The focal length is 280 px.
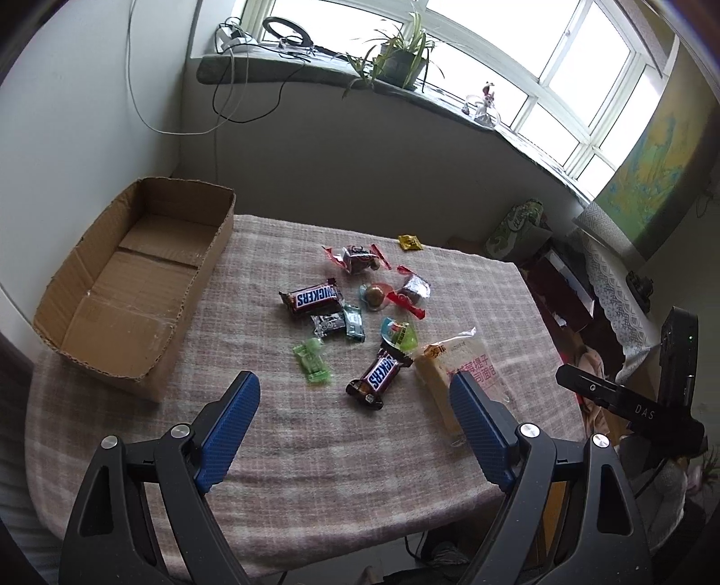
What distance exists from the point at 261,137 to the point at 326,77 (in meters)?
0.228

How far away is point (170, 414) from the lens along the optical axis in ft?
0.648

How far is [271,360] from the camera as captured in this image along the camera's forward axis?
0.882 ft

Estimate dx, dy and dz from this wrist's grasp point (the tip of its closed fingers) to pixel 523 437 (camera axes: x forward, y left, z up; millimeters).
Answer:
(-64, -53, -8)

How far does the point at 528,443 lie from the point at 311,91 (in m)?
0.731

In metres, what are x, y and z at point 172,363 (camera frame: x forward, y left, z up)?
(0.209, 0.168, -0.060)

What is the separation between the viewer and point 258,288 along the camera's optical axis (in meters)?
0.313

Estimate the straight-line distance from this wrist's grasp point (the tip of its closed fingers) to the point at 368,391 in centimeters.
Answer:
15.0

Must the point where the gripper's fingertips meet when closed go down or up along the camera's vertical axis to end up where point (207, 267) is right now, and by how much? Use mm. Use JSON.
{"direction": "up", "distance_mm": 67}

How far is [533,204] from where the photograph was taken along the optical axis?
0.828 m

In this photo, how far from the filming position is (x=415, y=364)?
30.9 centimetres

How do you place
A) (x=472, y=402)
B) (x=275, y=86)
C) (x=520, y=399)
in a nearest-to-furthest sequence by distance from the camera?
(x=472, y=402), (x=520, y=399), (x=275, y=86)

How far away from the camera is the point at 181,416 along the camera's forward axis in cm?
20.1

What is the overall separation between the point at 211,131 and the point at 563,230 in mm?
1439

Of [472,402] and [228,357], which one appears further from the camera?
[228,357]

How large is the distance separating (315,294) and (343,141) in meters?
0.536

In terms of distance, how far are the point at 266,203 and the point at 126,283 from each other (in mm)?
585

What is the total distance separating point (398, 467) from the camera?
9.36 inches

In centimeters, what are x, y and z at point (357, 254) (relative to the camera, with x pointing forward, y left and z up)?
(35.8, -0.3, 5.8)

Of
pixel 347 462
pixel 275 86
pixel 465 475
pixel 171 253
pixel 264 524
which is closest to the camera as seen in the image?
pixel 264 524

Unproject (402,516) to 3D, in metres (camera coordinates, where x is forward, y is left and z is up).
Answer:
(0.203, -0.047, -0.211)

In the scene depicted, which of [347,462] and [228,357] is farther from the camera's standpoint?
[228,357]

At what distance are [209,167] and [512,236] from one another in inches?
40.86

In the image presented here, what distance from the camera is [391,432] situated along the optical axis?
0.259 m

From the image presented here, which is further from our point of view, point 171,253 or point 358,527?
point 171,253

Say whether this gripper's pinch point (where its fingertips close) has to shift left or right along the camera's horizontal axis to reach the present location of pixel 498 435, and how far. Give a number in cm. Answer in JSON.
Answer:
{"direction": "right", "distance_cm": 4.6}

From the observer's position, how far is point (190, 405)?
209mm
